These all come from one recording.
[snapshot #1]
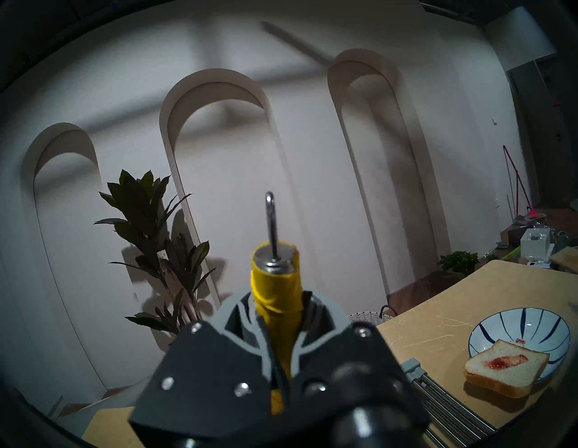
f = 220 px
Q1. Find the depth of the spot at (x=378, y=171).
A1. 1.94 m

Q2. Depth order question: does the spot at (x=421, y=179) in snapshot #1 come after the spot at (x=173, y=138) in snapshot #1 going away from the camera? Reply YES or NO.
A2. YES

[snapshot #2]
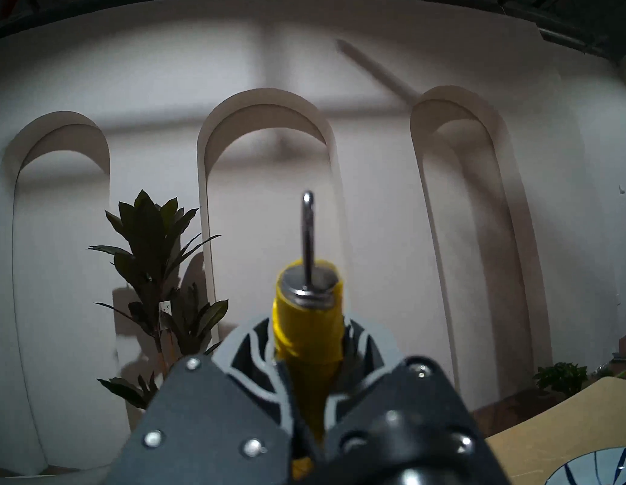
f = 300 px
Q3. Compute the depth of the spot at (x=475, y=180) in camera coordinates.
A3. 2.03 m

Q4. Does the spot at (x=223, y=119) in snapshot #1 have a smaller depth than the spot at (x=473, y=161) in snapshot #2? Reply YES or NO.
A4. YES

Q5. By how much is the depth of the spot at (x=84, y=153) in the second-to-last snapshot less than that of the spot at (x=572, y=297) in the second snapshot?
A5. 0.36 m

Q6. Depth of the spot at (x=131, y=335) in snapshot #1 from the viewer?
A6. 1.54 m

